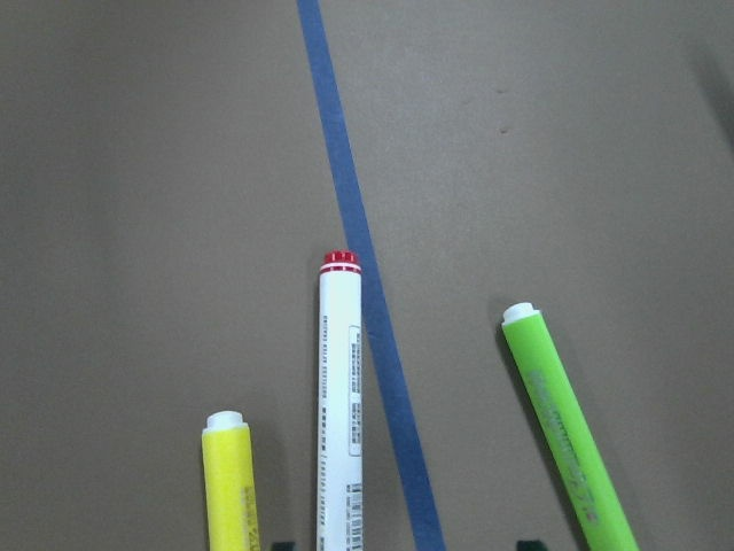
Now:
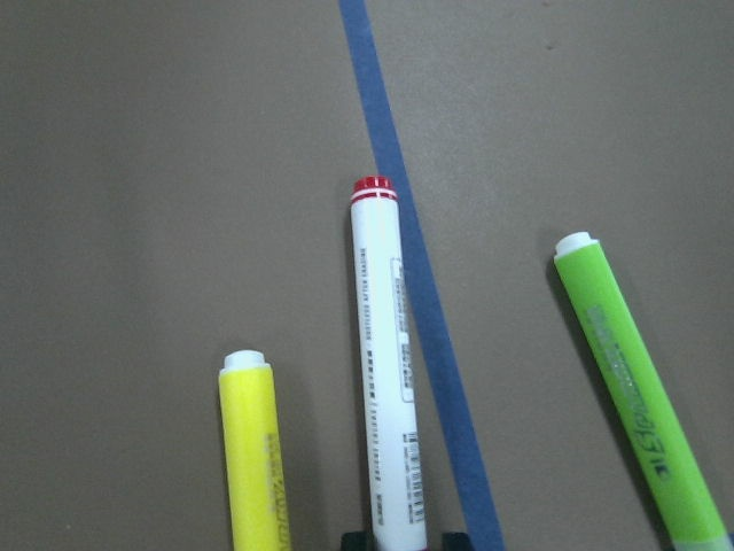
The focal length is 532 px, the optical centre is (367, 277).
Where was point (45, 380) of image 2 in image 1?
[46, 436]
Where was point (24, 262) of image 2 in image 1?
[29, 328]
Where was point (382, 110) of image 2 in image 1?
[352, 189]
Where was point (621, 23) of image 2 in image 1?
[566, 109]
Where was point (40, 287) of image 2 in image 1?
[43, 351]
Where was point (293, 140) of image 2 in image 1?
[272, 216]
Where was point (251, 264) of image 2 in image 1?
[233, 330]
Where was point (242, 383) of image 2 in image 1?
[222, 442]
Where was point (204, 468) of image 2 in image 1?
[188, 516]
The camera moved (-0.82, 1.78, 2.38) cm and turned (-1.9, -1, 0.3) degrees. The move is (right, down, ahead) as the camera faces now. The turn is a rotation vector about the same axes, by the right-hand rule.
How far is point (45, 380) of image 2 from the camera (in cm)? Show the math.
Match in image 1: (46, 436)
Lens distortion: small
With the camera's turn undone = (46, 436) rotated by (1.9, 1, -0.3) degrees = (62, 417)
Parallax in y = 417 - 380 = 37 px
Pixels from centre = 417 - 277 = 140 px
Depth = (focal length * move down - pixels from centre * move ahead) / parallax = (532 * 1.78 - 140 * 2.38) / 37 = (946.96 - 333.2) / 37 = 613.76 / 37 = 16.6 cm
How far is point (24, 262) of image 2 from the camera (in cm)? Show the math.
Match in image 1: (29, 328)
Lens distortion: small
With the camera's turn undone = (29, 328) rotated by (1.9, 1, -0.3) degrees = (43, 312)
Parallax in y = 312 - 262 = 50 px
Pixels from centre = 312 - 277 = 35 px
Depth = (focal length * move down - pixels from centre * move ahead) / parallax = (532 * 1.78 - 35 * 2.38) / 50 = (946.96 - 83.3) / 50 = 863.66 / 50 = 17.3 cm
